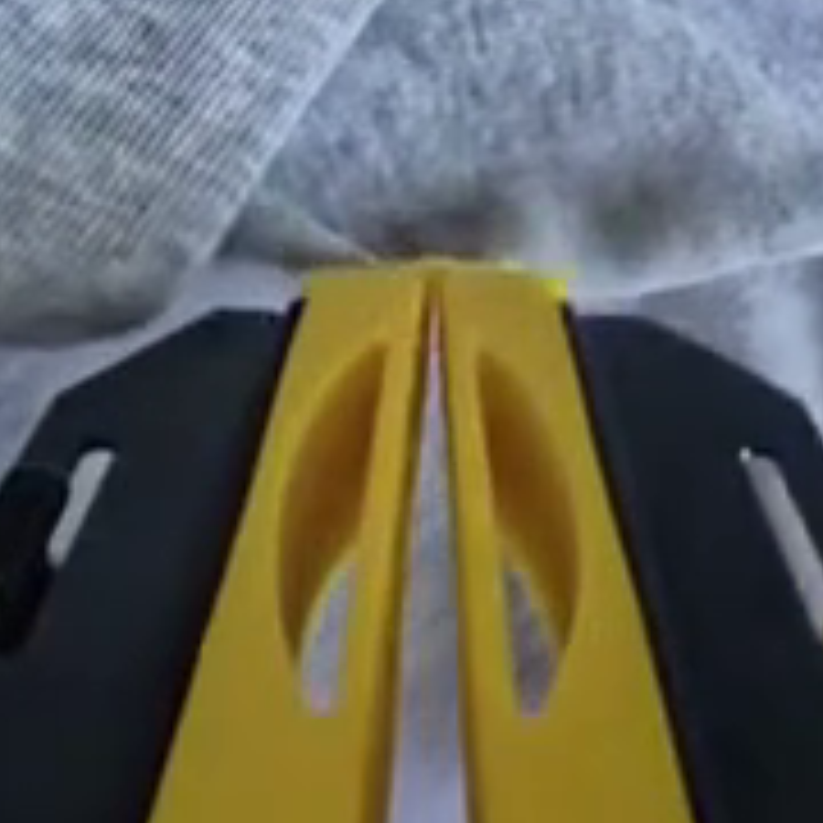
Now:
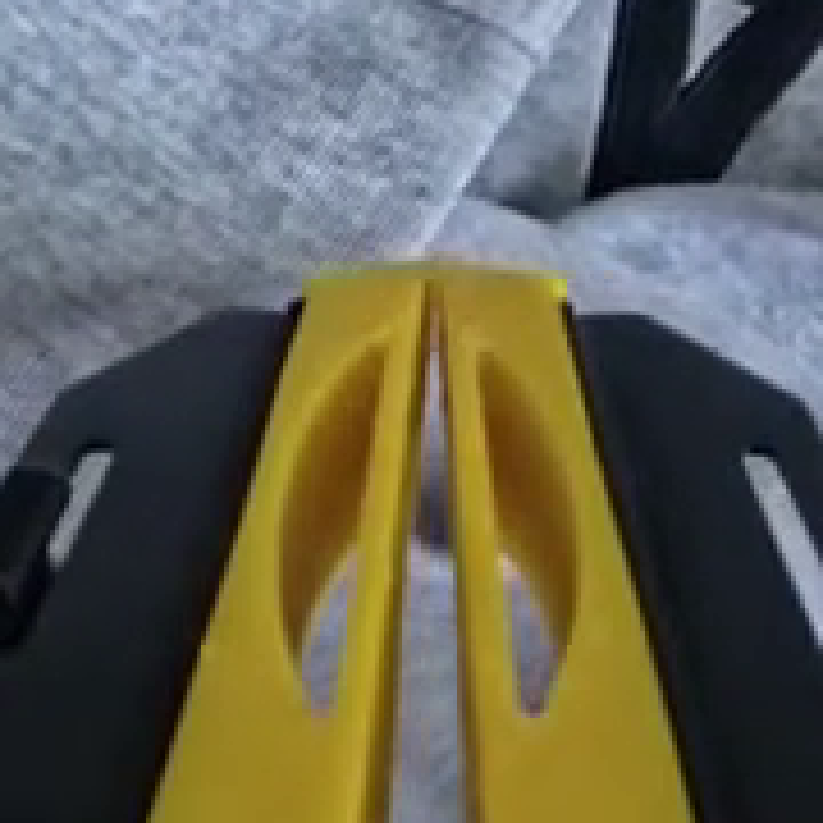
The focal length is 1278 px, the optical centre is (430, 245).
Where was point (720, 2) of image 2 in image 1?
out of view
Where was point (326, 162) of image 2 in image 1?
out of view
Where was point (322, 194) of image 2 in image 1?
out of view
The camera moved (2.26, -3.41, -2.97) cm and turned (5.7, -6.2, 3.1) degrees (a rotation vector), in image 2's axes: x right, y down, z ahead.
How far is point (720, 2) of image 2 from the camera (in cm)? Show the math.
Same point in image 1: out of view, so can't triangulate
Estimated depth ≈ 29.9 cm
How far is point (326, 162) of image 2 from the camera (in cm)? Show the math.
Same point in image 1: out of view, so can't triangulate
Estimated depth ≈ 24.9 cm
